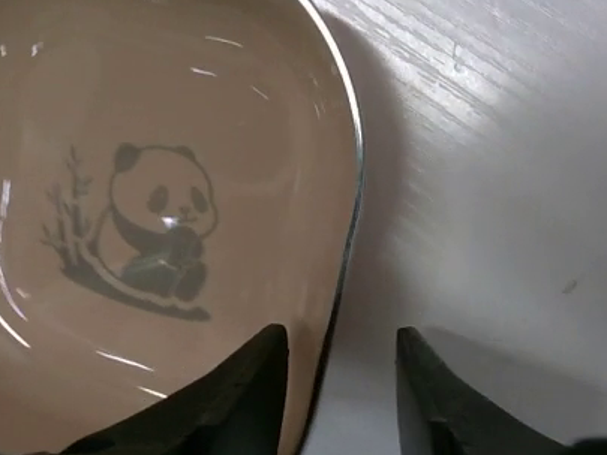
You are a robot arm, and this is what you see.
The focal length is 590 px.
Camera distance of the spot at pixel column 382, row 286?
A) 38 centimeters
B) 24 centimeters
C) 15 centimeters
C)
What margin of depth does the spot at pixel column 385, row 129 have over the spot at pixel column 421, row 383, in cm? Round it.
5 centimeters
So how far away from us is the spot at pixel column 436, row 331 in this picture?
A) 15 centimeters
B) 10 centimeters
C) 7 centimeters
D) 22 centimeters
A)
